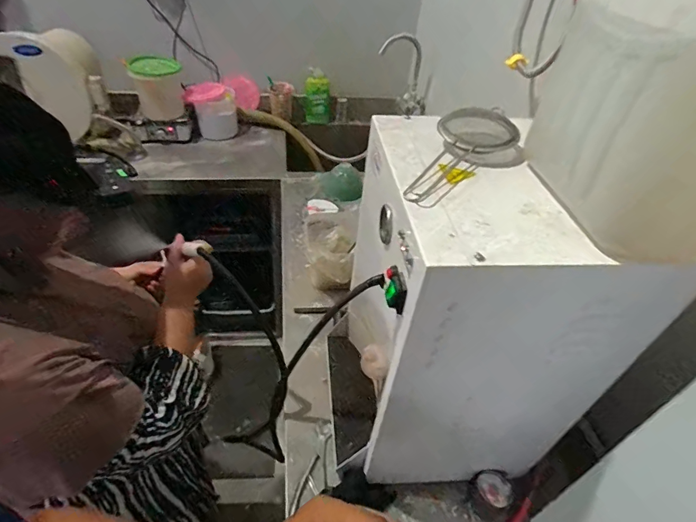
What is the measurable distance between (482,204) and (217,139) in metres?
1.32

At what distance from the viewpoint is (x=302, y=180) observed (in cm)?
135.8

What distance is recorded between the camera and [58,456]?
20.13 inches

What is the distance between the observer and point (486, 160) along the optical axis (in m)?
0.50

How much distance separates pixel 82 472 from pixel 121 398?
0.10m

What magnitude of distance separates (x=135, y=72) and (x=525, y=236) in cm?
145.0

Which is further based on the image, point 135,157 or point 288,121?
point 288,121

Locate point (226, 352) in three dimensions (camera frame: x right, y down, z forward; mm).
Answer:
(-512, 384, 1688)

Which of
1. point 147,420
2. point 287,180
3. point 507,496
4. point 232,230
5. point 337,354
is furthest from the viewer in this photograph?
point 232,230

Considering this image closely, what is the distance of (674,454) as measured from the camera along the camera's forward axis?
0.42 meters

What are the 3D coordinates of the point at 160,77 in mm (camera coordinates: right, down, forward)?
(-666, -652, 1412)

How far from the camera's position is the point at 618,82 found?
0.34 metres

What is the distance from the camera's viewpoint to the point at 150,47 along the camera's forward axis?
1.30m

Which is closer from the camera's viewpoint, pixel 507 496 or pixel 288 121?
pixel 507 496

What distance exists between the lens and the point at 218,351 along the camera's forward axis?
1697mm

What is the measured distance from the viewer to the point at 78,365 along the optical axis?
1.707 ft

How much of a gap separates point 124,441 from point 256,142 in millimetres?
1198

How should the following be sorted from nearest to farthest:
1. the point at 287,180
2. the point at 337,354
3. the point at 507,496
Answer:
the point at 507,496 < the point at 337,354 < the point at 287,180

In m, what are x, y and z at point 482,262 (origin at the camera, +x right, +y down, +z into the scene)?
(0.117, 0.001, 0.362)

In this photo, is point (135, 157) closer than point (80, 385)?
No

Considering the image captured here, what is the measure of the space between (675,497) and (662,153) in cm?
33.2

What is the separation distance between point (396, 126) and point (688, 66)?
314 millimetres

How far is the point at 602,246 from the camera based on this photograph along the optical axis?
1.227 feet
